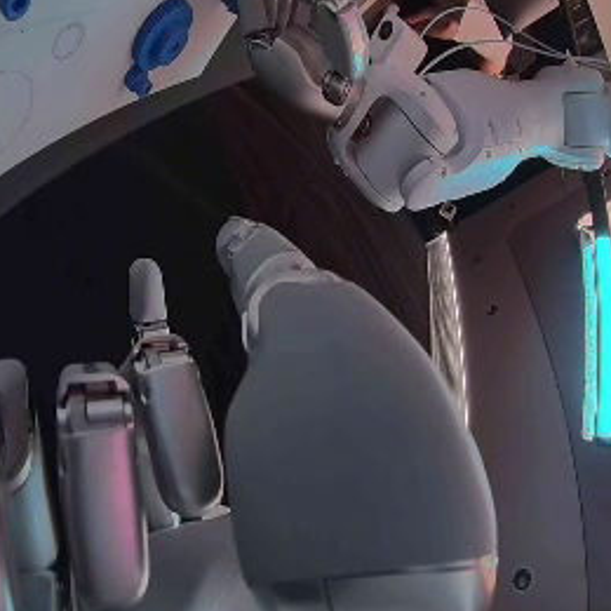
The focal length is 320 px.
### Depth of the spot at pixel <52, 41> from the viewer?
About 12.5 centimeters from the camera.

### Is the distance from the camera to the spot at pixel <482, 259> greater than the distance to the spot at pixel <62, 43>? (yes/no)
Yes

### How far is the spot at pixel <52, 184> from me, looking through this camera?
Its depth is about 27.3 centimeters.

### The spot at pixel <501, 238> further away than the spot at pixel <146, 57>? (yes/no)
Yes

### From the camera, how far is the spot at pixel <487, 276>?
Around 216.4 centimeters.

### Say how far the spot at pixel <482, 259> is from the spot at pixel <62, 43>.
About 262.4 centimeters apart.

